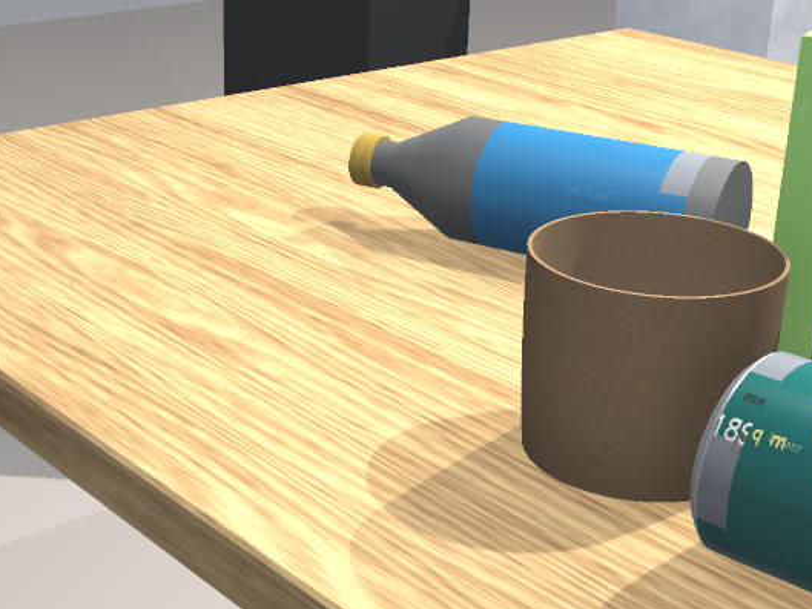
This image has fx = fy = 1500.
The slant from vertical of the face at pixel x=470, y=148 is 47 degrees.
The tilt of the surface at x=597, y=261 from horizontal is 89 degrees.
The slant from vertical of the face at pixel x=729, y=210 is 0 degrees.
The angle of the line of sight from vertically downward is 68 degrees.
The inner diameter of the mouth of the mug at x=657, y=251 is 96 mm.
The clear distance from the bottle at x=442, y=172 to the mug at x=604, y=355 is 77 mm.
